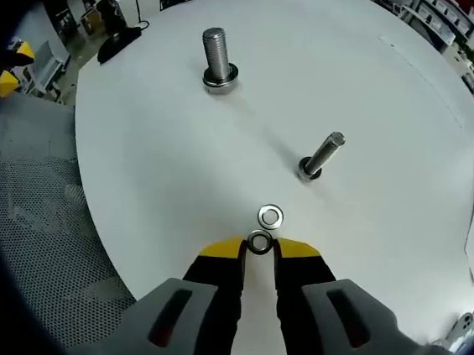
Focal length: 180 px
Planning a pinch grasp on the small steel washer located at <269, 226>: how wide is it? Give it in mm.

19 millimeters

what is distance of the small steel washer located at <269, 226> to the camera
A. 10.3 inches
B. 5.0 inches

B.

